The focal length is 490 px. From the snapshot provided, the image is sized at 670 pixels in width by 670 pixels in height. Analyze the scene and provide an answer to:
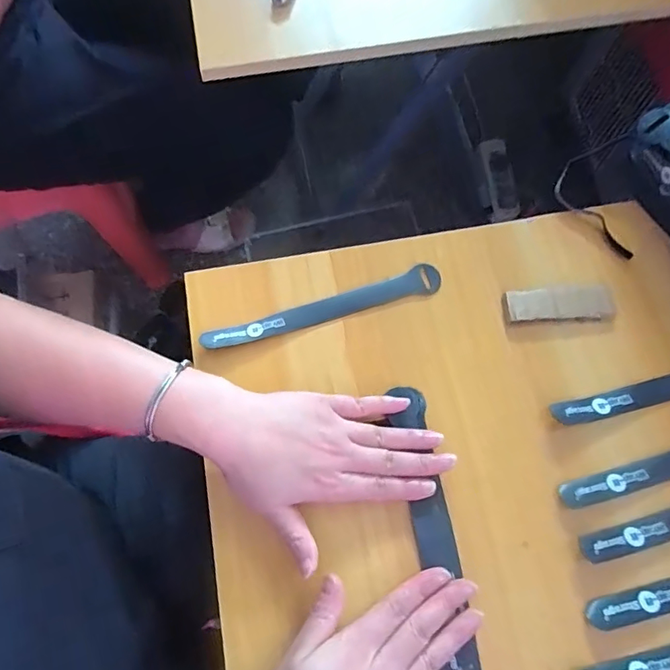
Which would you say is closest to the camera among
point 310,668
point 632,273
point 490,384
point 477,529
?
point 310,668

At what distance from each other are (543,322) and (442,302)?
82 mm

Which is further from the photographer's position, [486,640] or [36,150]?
[36,150]

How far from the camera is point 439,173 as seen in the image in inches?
47.12

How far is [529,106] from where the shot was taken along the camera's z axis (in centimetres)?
108.1

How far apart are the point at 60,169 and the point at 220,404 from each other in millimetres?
500

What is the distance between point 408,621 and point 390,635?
1.5cm

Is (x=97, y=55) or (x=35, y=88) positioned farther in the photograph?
(x=97, y=55)

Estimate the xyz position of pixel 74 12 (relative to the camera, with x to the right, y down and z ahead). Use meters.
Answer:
(-0.361, -0.441, 0.701)

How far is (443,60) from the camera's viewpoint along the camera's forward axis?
1005mm

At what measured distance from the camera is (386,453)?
0.340 meters

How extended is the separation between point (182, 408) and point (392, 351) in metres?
0.170

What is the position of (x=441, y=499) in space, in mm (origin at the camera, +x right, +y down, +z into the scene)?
(74, 117, 341)

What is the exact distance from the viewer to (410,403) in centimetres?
36.9

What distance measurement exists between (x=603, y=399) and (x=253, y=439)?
10.71 inches

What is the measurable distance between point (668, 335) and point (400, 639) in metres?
0.321

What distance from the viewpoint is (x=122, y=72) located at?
0.622 m

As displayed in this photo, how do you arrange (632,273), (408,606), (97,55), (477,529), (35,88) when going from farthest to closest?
(97,55) > (35,88) > (632,273) > (477,529) > (408,606)

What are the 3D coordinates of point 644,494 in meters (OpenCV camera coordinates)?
(0.225, 0.118, 0.359)

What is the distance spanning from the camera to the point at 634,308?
419mm

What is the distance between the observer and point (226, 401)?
12.35 inches

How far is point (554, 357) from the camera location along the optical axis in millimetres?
396

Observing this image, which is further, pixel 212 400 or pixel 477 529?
pixel 477 529
